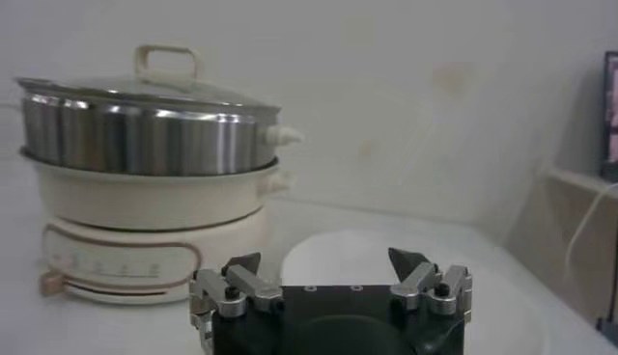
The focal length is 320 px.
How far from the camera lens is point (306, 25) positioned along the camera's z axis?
2.272ft

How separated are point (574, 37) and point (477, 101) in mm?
225

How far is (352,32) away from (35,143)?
0.602m

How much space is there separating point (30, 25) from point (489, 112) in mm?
1042

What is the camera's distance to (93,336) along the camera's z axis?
29.4 cm

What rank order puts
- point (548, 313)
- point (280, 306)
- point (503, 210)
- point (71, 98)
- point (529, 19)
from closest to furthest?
1. point (280, 306)
2. point (71, 98)
3. point (548, 313)
4. point (529, 19)
5. point (503, 210)

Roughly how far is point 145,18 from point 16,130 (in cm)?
43.1

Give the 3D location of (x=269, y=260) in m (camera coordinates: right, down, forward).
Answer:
(-0.061, 0.114, 0.468)

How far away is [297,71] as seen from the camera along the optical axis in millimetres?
713

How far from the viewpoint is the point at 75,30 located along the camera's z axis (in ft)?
2.312

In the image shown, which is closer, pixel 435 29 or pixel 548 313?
pixel 548 313

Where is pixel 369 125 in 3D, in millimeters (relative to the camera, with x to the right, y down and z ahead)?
(132, -132, 728)

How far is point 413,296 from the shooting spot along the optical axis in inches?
5.92

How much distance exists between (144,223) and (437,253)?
445 mm

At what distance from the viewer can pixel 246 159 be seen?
1.172ft

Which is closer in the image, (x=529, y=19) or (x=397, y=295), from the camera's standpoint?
(x=397, y=295)

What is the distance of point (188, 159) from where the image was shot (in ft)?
1.008

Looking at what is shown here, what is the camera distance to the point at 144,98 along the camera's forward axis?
0.914ft

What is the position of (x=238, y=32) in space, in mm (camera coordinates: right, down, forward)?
(-162, -333, 697)

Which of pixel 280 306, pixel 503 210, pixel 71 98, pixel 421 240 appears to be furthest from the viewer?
pixel 503 210

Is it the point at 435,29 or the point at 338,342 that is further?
the point at 435,29

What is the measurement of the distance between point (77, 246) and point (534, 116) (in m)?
0.847

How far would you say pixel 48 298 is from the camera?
335 mm
